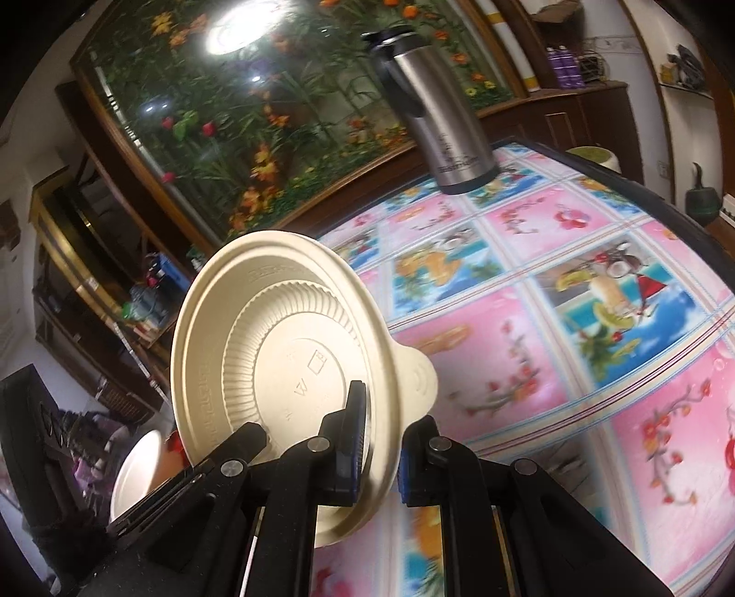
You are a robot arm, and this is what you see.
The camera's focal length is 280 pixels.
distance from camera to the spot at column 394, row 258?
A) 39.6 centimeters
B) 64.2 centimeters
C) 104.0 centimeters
A
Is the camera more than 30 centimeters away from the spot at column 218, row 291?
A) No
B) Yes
A
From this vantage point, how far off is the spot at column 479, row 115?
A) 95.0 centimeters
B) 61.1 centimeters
A
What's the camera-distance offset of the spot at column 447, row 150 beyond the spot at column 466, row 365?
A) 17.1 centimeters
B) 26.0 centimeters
A
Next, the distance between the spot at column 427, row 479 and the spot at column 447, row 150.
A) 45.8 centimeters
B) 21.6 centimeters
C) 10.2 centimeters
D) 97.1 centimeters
A
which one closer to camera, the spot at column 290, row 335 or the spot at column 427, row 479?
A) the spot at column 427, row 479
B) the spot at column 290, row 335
A
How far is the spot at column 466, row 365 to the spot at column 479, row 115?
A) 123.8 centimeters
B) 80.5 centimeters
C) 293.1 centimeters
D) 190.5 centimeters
A
